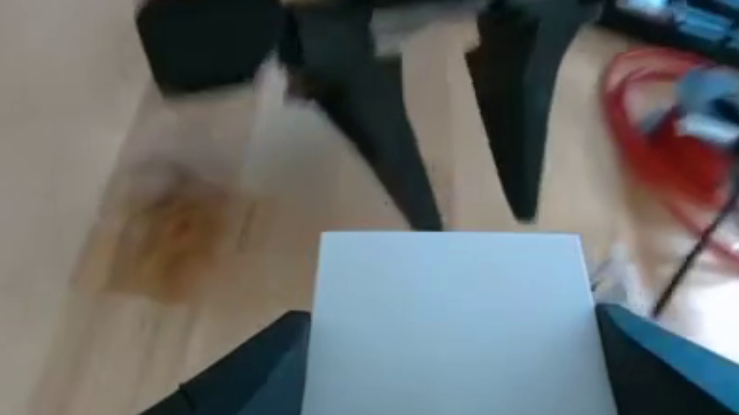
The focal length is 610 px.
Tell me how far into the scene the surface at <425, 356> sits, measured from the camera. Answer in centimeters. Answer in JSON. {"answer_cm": 9}
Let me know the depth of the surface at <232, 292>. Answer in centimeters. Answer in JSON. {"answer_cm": 21}
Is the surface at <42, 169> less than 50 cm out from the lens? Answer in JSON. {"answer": true}
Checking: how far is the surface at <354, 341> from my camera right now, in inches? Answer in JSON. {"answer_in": 4}
